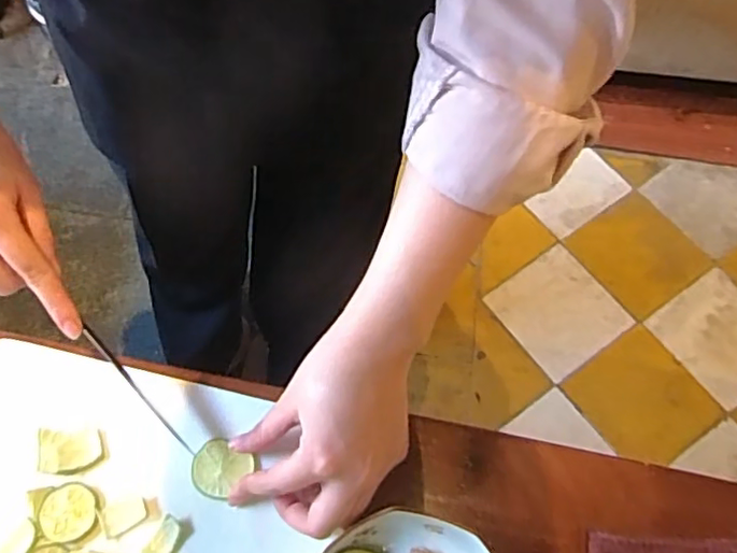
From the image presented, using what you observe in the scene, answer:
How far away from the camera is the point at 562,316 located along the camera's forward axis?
4.102 ft

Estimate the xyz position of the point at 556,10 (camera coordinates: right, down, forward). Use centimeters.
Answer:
(8.1, -11.6, 28.6)

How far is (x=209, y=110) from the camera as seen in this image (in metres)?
0.560

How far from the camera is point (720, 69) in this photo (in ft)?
4.430

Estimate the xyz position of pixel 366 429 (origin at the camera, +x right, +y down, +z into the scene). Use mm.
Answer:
(-2, 84, 353)

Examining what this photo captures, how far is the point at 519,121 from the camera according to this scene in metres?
0.302

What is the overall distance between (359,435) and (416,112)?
0.174 m

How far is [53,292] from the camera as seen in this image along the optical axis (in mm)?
363

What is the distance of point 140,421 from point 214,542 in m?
0.090

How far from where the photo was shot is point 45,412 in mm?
399

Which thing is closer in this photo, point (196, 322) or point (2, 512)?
point (2, 512)

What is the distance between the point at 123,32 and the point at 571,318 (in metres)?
1.003

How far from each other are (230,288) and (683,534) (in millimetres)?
647

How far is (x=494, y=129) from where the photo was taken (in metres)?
0.304

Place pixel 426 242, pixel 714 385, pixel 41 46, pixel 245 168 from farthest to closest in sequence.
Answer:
1. pixel 41 46
2. pixel 714 385
3. pixel 245 168
4. pixel 426 242

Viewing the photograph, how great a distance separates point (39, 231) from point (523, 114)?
0.284 m

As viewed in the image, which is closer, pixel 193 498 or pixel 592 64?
pixel 592 64

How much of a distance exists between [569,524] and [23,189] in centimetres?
39.2

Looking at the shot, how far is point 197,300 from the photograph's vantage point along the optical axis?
89.9 cm

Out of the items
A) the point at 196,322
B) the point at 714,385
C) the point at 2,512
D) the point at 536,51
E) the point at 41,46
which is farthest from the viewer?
the point at 41,46

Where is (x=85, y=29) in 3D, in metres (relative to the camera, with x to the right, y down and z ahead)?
(-0.222, -0.193, 0.479)

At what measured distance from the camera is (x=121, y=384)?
1.358 feet
